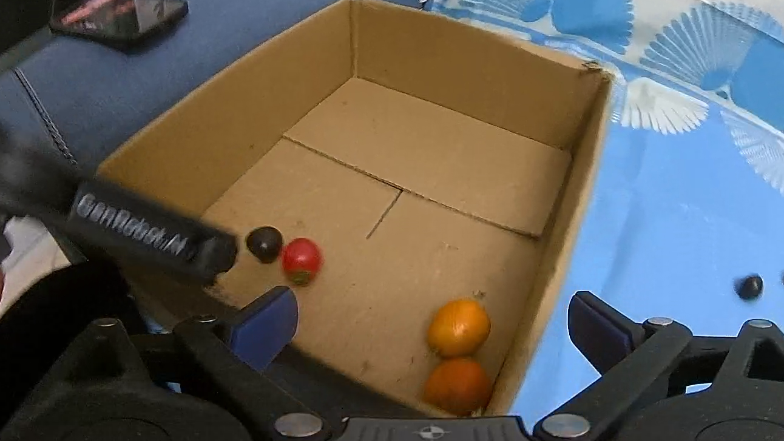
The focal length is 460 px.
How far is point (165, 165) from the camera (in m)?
0.291
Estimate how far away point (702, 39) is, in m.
0.544
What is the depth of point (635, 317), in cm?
34.2
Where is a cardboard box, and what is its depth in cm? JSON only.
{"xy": [432, 148], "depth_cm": 43.2}
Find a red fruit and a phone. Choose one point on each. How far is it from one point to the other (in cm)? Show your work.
Red fruit: pixel (301, 255), depth ≈ 29.8 cm
Phone: pixel (119, 19), depth ≈ 31.1 cm
Offset across the image ≈ 27.0 cm
Depth offset = 31.1 - 29.8 = 1.3 cm
Straight-line distance = √(offset across the image² + depth offset²) = √(27.0² + 1.3²) = 27.0 cm
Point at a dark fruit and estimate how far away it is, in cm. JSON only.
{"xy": [263, 241], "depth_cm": 30.9}
